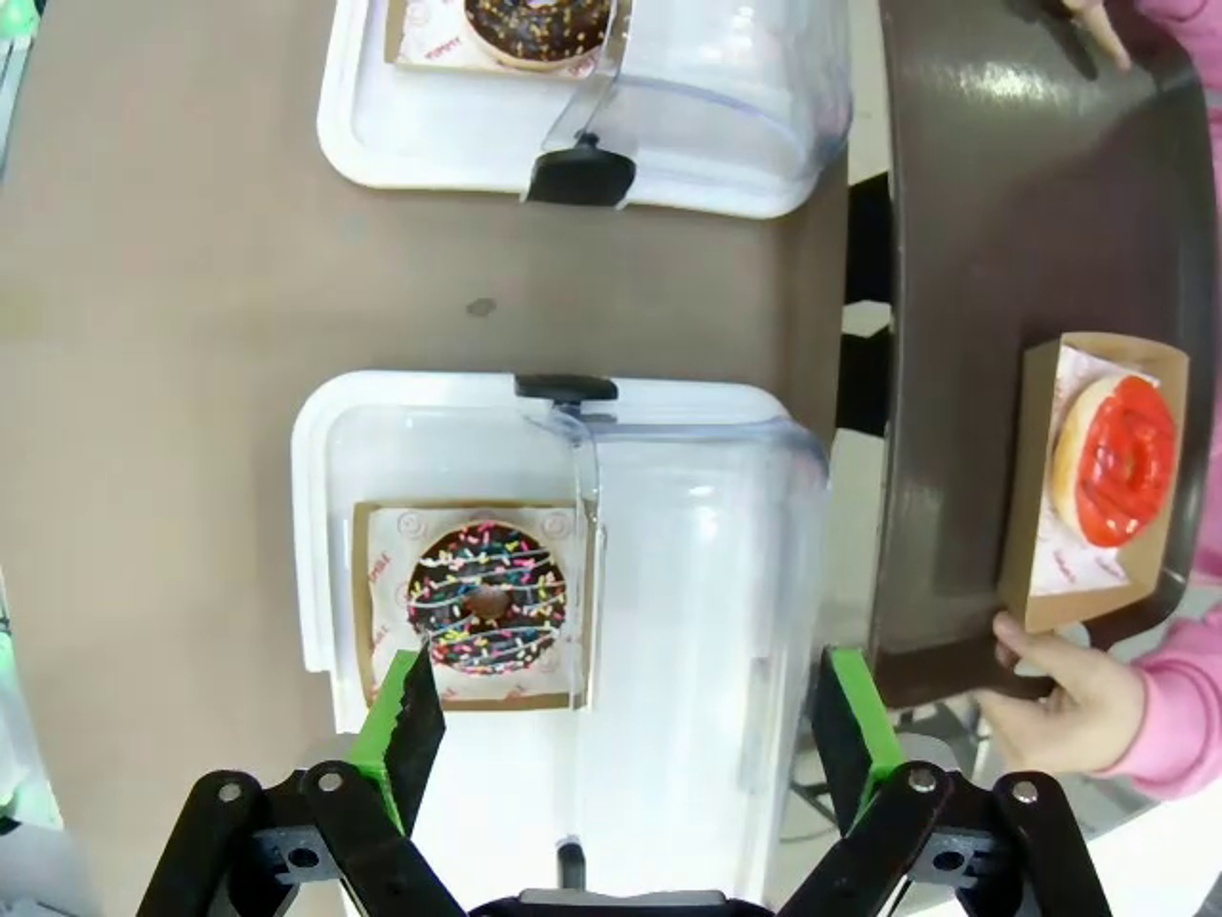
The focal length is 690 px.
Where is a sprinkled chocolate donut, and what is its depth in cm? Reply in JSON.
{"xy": [485, 591], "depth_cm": 38.9}
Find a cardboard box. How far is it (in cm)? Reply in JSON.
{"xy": [1041, 612], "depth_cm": 29.7}
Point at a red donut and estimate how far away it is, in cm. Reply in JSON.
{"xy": [1114, 459], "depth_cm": 27.9}
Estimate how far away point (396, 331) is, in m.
0.390
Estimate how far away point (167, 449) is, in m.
0.370
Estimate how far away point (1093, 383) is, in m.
0.279
